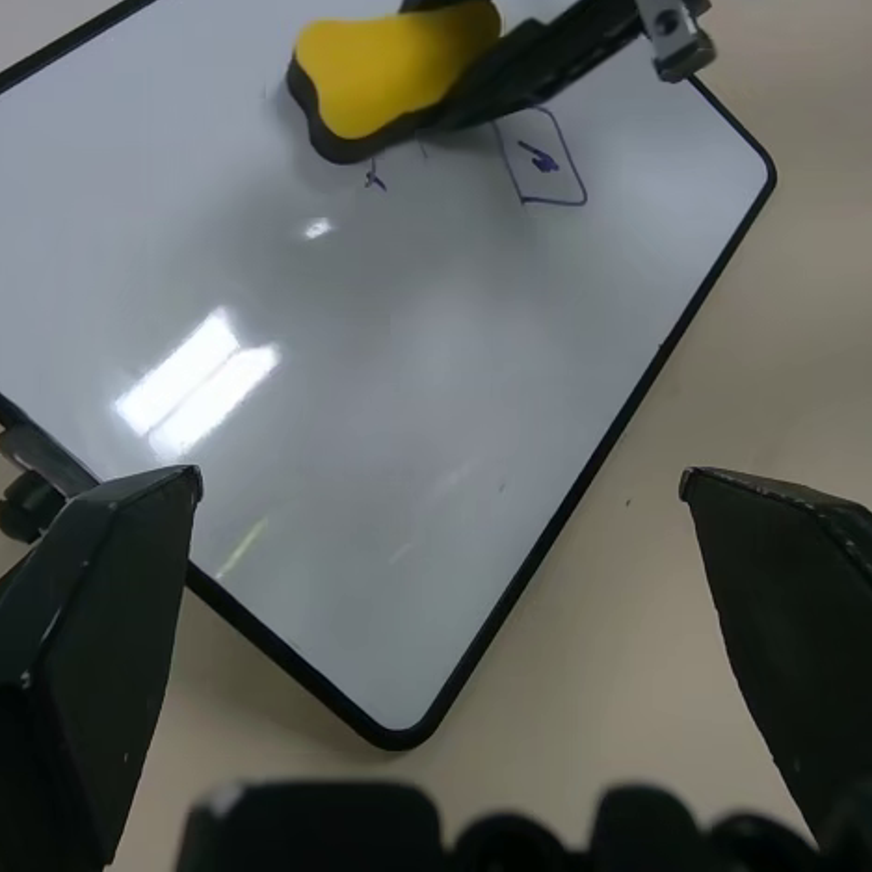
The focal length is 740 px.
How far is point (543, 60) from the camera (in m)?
0.192
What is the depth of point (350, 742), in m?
0.195
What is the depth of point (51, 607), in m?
0.063
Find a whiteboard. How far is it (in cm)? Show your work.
Location: (350, 445)
Opposite edges: (87, 30), (597, 466)
Size in pixels = sqrt((597 - 87)^2 + (466 - 30)^2) = 671 px
Real size: about 19.3 cm
Depth = focal length * real size / size in pixels = 740 * 19.3 / 671 = 21.3 cm
